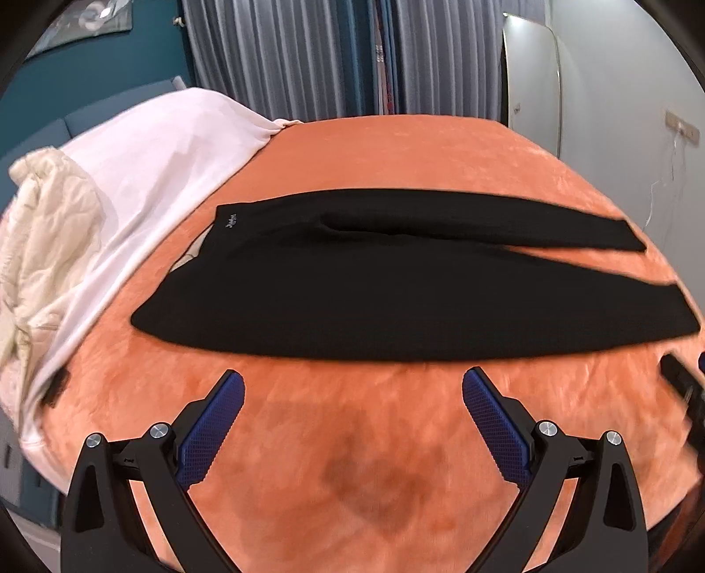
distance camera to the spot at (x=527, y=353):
9.3 inches.
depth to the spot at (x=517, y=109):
60.1 inches.
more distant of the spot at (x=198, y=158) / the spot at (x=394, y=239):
The spot at (x=198, y=158).
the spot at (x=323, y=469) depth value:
7.6 inches.
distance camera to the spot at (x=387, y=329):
10.9 inches.
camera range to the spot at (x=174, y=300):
14.0 inches.
